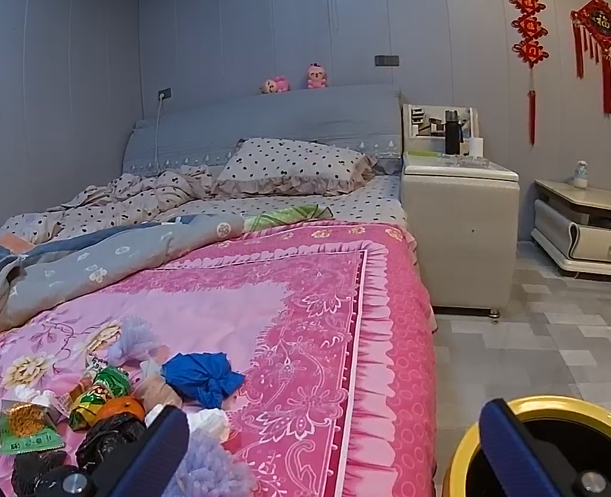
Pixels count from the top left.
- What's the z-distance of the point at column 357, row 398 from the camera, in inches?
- 12.7 inches
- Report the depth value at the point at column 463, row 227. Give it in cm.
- 126.5 centimeters
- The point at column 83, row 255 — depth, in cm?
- 90.3 centimeters
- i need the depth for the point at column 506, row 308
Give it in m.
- 1.411 meters
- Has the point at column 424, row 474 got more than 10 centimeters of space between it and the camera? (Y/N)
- Y
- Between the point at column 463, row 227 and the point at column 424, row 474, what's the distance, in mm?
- 1156 millimeters
